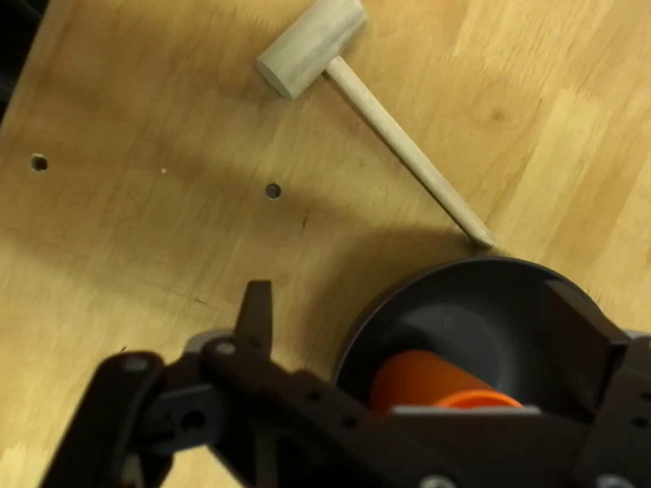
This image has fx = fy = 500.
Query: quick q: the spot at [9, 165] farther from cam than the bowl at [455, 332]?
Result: no
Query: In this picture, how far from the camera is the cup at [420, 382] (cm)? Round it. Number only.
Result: 26
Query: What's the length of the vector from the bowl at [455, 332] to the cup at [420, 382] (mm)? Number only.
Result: 77
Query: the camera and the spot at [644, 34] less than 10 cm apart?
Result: no
